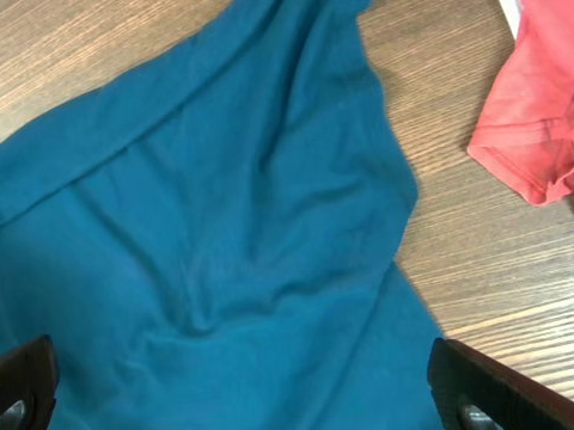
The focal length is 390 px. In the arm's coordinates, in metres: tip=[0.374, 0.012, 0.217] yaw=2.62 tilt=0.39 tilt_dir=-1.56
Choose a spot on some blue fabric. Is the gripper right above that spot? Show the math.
Blue fabric: at (171, 231)
Going straight down, the gripper lands at: (309, 232)
Gap right in the image ≈ -0.120 m
Gap up in the image ≈ -0.003 m
Image right, in the arm's axes = (cos(yaw), sin(yaw)) = (cos(2.62), sin(2.62)) = (-0.867, 0.498)
Image up, in the arm's axes = (-sin(yaw), cos(yaw)) = (-0.498, -0.867)
Move = gap right × image right + gap up × image up = -0.120 × (-0.867, 0.498) + (-0.003) × (-0.498, -0.867) = (0.106, -0.057) m
New position = tip + move = (0.374, 0.012) + (0.106, -0.057) = (0.480, -0.045) m
Length of the move = √(0.106² + (-0.057)²) = 0.120 m
Lined up (within 0.02 m)? 0.120 ≥ 0.02, so no
